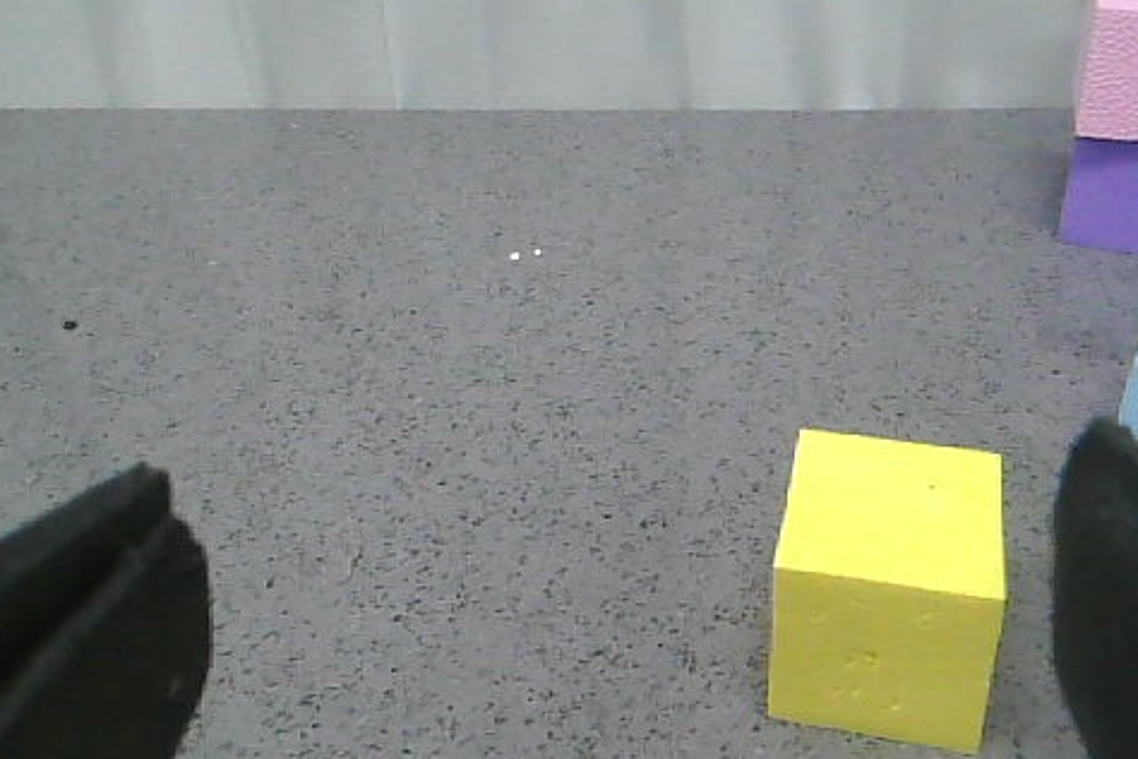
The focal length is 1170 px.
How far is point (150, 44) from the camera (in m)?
0.735
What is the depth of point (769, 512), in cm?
42.0
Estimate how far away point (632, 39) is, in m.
0.712
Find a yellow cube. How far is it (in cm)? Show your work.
Position in the image: (889, 553)
Opposite edges: (870, 734), (907, 444)
Size in pixels = sqrt((907 - 870)**2 + (734 - 444)**2) = 292 px
True size ~ 8.3 cm
Depth = focal length * true size / size in pixels = 1170 * 8.3 / 292 = 33.3 cm
